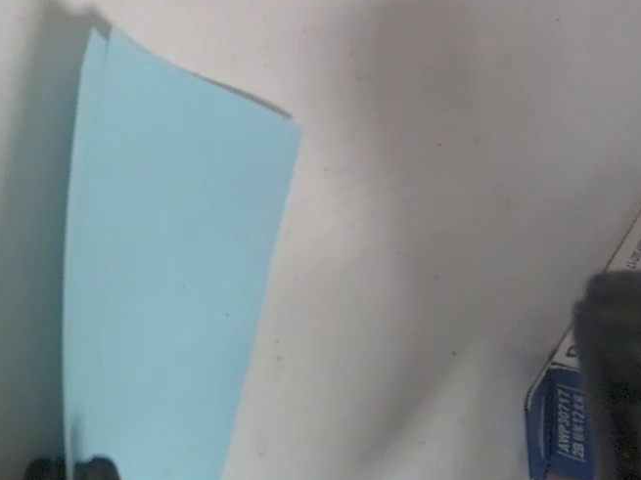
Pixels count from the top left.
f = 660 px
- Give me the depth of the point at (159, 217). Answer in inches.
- The point at (159, 217) sits about 4.1 in away.
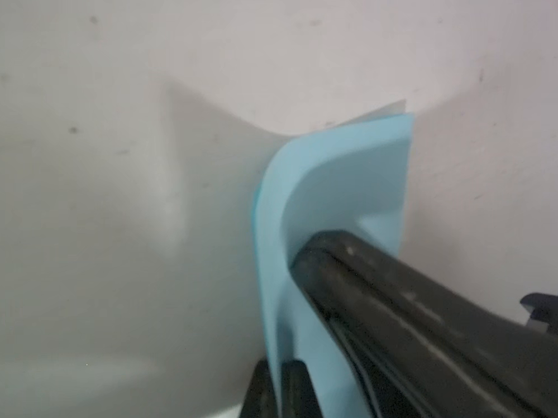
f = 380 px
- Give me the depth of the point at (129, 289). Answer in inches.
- The point at (129, 289) sits about 2.8 in away.
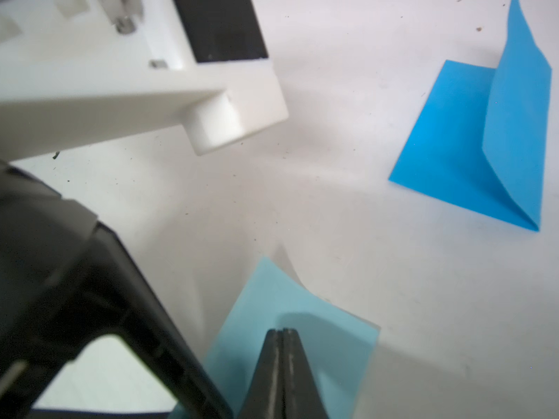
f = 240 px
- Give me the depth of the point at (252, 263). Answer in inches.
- The point at (252, 263) sits about 4.9 in away.
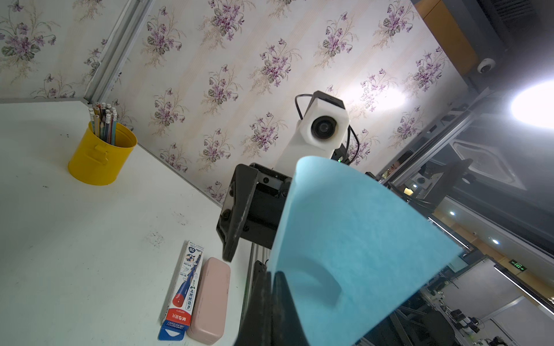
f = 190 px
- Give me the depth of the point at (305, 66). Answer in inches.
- The point at (305, 66) sits about 28.3 in away.
